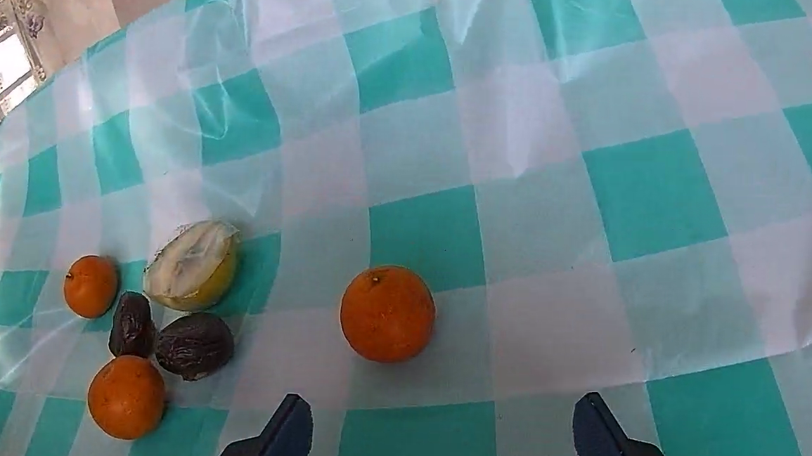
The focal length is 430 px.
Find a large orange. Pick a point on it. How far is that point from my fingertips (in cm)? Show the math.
Where the fingertips would meet: pixel (447, 409), depth ≈ 12.9 cm
Large orange: pixel (387, 311), depth ≈ 15.7 cm
Forward = object depth − fingertip depth = 15.7 − 12.9 = 2.8 cm
Right of the fingertips ≈ -2.1 cm
Down from the fingertips ≈ -2.9 cm
Distance = √(forward² + right² + down²) = √(2.8² + (-2.1)² + (-2.9)²) = 4.5 cm
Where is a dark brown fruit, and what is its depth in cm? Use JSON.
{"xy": [195, 346], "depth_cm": 16.6}
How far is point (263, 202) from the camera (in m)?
0.25
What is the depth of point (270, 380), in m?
0.18
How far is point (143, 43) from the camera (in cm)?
20.7
